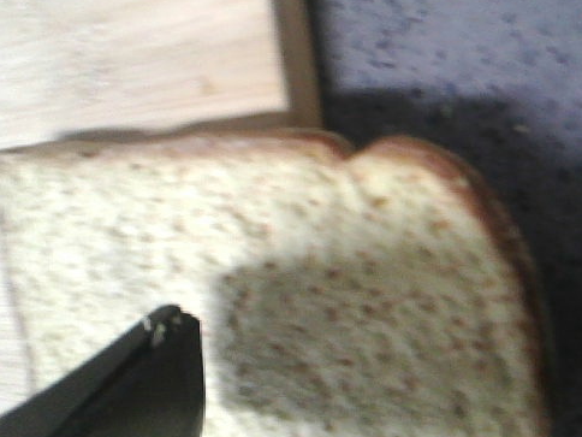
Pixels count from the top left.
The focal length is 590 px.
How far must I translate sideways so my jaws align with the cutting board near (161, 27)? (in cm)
Seen from the wrist camera, the cutting board near (161, 27) is offset from the fingertips by 6 cm to the left.
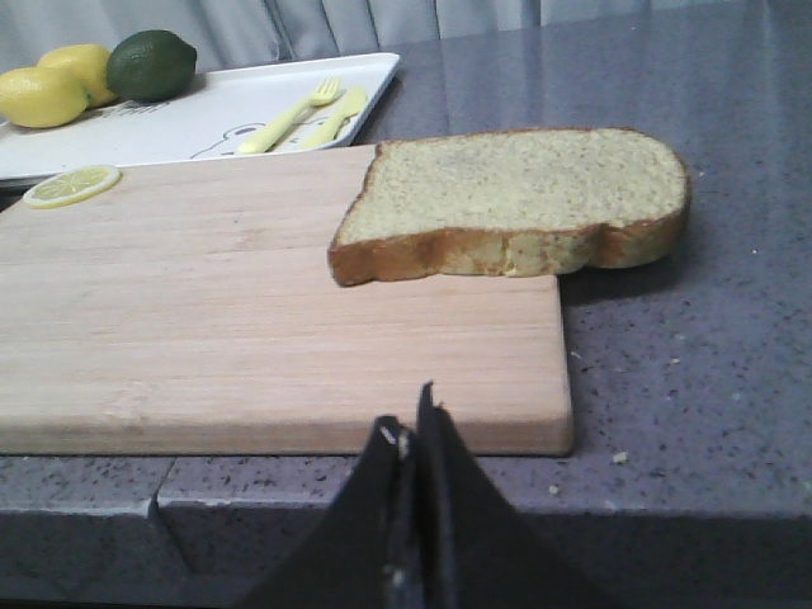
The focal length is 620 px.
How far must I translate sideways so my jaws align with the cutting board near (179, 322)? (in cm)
Seen from the wrist camera, the cutting board near (179, 322) is offset from the fingertips by 9 cm to the left.
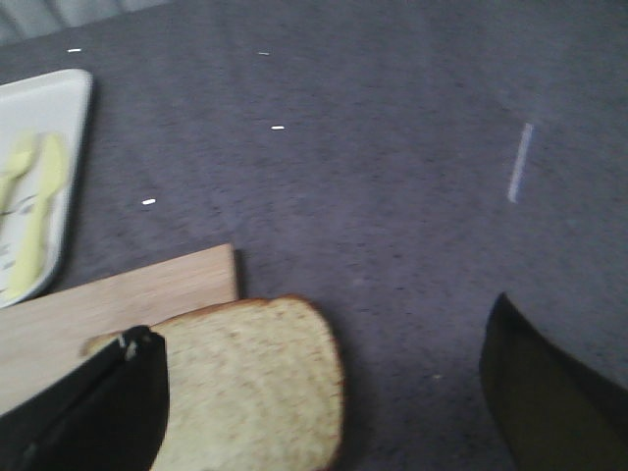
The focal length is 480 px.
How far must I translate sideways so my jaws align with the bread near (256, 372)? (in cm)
Seen from the wrist camera, the bread near (256, 372) is offset from the fingertips by 3 cm to the left.
